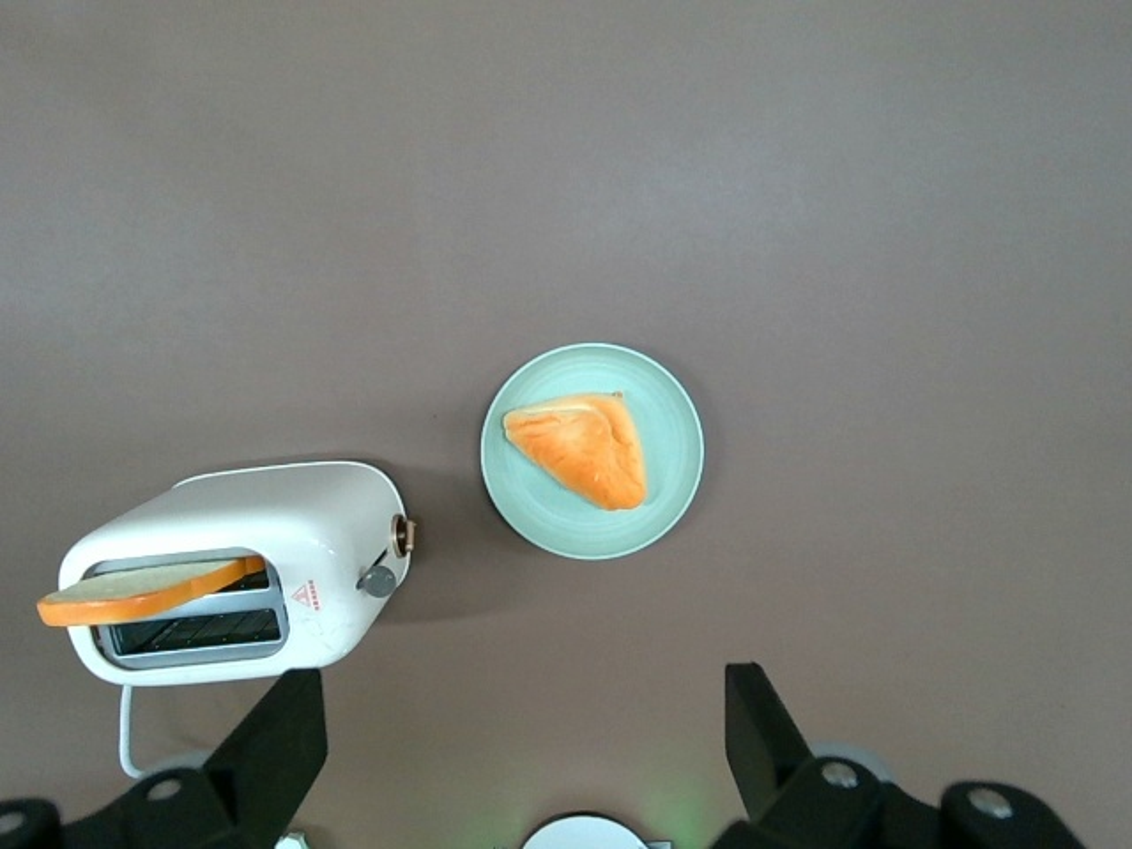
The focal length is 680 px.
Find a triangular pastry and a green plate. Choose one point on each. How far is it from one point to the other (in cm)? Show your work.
Triangular pastry: at (579, 437), depth ≈ 58.8 cm
Green plate: at (536, 504), depth ≈ 64.2 cm
Difference across the image ≈ 7.5 cm
Depth difference = 64.2 - 58.8 = 5.4 cm
Straight-line distance = √(difference across the image² + depth difference²) = √(7.5² + 5.4²) = 9.2 cm
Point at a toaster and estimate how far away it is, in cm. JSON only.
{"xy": [324, 531], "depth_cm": 49.8}
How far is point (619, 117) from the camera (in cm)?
58.0
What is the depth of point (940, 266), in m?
0.601
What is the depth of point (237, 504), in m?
0.520
